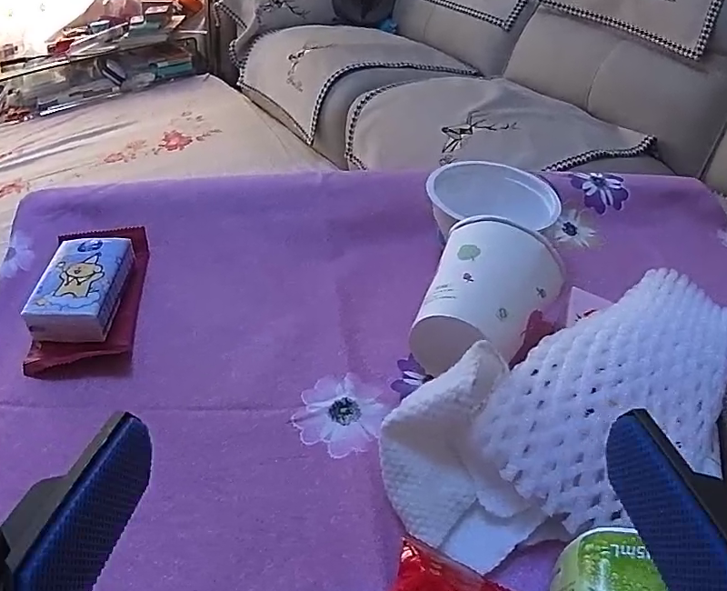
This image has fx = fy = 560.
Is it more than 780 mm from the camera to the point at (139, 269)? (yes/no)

No.

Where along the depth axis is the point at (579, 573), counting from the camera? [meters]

0.179 m.

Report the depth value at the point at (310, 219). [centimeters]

41.4 cm.

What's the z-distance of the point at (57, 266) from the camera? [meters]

0.323 m.

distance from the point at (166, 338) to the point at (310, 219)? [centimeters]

14.7 cm.

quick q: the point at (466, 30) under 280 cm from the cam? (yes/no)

Yes.

